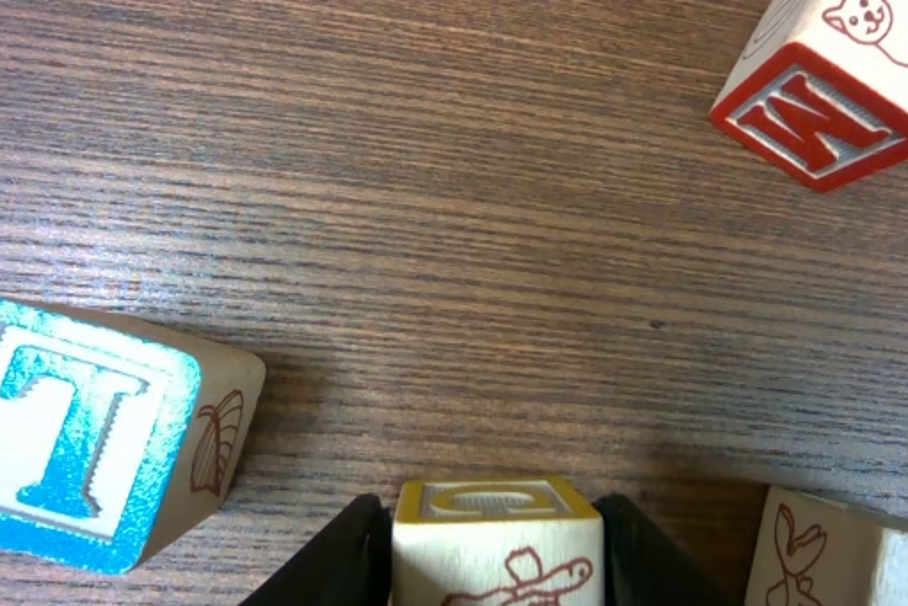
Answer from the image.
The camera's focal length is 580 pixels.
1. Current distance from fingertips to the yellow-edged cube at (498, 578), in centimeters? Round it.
2
